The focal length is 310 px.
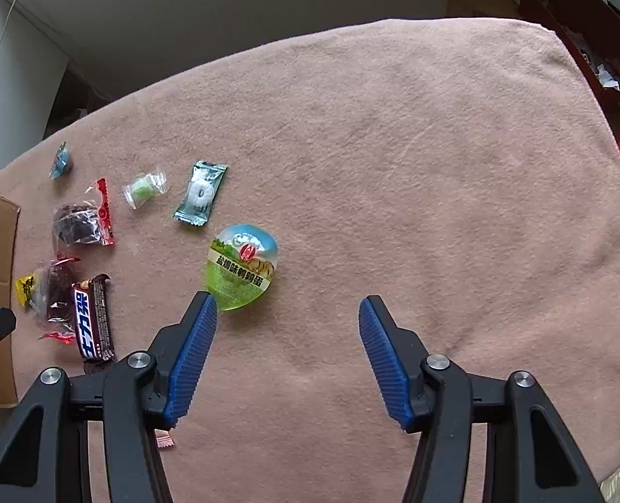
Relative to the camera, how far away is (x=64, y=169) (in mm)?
226

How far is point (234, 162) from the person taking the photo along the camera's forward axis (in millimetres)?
203

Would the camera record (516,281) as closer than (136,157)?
Yes

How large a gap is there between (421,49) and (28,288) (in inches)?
16.37

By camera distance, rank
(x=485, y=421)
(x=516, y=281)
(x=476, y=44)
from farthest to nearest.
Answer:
(x=476, y=44) > (x=516, y=281) > (x=485, y=421)

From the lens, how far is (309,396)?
16.8cm

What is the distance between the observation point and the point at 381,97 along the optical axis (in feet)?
0.629

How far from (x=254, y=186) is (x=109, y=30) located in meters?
0.685

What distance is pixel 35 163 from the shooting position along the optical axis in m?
0.256

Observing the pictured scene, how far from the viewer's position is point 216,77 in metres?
0.220

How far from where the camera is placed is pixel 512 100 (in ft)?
0.566

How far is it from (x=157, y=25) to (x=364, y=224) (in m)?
0.703

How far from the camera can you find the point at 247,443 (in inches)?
6.63

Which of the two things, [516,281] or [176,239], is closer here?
[516,281]

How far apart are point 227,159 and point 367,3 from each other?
2.116 feet

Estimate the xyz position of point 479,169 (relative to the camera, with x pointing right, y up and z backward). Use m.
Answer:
(0.109, 0.049, -0.173)

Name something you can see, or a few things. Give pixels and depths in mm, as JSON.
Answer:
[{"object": "green egg-shaped pack", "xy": [242, 266], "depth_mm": 170}]

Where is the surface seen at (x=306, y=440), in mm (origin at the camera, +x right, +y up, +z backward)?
(0, -114, -163)
